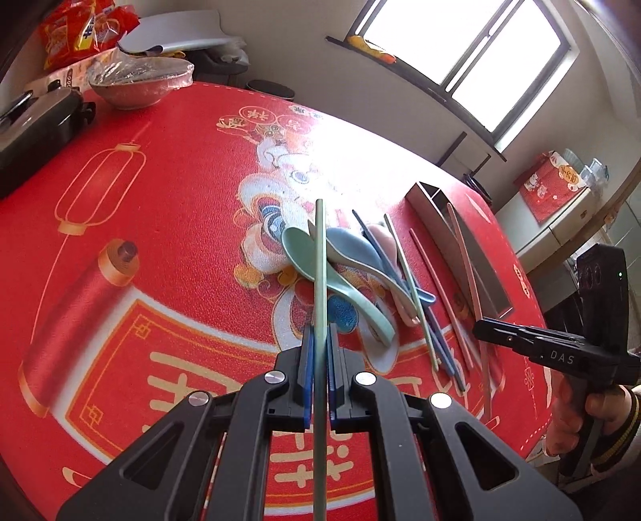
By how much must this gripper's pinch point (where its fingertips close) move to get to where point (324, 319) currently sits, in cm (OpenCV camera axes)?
(0.3, -1.0, -1.5)

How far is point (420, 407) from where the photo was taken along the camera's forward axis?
0.07m

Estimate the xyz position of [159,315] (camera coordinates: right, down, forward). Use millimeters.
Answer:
(-118, 36, 153)

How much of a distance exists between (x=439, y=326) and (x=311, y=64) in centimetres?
122.6

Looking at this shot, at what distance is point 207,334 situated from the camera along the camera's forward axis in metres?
0.16

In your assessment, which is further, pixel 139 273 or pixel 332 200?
pixel 332 200

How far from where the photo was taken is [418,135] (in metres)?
1.26

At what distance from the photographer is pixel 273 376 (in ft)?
0.26

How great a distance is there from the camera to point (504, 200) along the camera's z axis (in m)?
1.73

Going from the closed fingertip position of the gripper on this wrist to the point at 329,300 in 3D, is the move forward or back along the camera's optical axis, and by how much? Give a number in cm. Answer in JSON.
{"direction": "forward", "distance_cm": 9.5}

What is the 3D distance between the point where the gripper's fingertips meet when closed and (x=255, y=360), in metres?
0.07

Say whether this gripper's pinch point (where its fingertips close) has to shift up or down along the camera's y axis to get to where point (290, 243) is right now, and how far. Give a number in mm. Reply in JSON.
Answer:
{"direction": "up", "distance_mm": 56}

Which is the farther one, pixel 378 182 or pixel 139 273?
pixel 378 182

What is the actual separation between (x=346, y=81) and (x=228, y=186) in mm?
1135

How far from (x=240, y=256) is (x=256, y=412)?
16.8 centimetres

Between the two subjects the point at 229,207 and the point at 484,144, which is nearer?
the point at 229,207

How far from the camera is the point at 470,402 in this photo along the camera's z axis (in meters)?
0.23

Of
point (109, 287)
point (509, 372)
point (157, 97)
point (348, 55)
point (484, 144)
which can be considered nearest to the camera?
point (109, 287)

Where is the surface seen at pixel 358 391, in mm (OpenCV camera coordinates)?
(13, 42, 74)

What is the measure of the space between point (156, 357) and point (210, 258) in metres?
0.10

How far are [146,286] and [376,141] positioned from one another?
0.58 metres

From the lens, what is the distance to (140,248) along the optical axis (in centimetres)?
17.1

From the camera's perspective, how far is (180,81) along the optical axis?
0.27 metres

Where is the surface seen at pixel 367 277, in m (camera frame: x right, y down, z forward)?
(0.053, 0.012, 0.264)

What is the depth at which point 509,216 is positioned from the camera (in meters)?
1.54

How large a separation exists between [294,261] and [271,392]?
15.0 cm

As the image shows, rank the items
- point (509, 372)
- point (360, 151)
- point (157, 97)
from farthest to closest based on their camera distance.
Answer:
point (360, 151) → point (509, 372) → point (157, 97)
